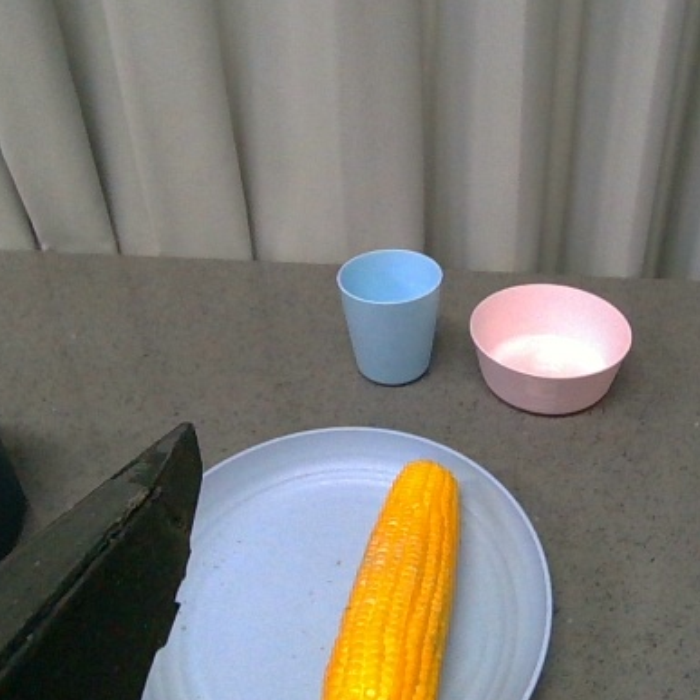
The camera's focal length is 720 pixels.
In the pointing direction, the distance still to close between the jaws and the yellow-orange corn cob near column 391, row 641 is 12 centimetres.
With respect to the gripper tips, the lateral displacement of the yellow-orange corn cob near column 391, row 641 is 2 centimetres left.
